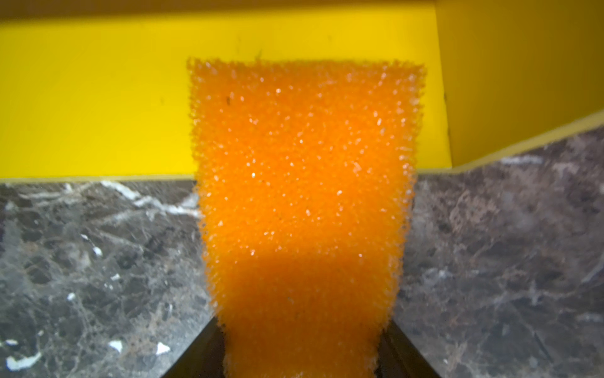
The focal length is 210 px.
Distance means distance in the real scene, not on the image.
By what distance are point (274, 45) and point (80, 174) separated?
0.467 ft

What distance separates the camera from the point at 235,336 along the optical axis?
0.07 m

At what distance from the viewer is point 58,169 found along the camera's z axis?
0.13 metres

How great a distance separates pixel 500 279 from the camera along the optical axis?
126 millimetres

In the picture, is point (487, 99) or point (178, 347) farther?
point (178, 347)

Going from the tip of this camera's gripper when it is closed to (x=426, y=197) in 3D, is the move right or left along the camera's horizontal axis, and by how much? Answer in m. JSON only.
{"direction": "right", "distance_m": 0.081}

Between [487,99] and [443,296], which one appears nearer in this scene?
[487,99]

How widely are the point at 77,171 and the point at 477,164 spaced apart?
23.4 centimetres

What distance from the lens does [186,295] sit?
5.11 inches

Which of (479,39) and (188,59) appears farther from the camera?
(188,59)

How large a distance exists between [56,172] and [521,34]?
0.25 metres

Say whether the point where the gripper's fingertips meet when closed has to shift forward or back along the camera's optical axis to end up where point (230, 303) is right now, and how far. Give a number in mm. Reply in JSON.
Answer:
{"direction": "back", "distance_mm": 21}

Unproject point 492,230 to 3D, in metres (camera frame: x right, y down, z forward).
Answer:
(0.119, 0.020, 0.129)

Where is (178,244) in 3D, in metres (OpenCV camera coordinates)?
(-0.076, 0.029, 0.134)

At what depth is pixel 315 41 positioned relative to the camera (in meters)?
0.13

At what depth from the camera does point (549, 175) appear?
0.435ft

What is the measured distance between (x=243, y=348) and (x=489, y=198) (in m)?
0.16

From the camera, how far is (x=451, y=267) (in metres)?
0.13

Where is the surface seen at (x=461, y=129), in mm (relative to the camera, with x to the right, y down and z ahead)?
(89, -34, 116)

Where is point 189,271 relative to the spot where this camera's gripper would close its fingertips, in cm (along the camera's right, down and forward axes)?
(-6.7, -0.7, 3.7)

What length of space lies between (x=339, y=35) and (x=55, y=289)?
232 mm

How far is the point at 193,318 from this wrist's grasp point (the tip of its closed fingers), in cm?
7.4

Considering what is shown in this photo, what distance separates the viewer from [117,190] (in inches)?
5.48

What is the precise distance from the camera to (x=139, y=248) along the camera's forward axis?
0.13 m
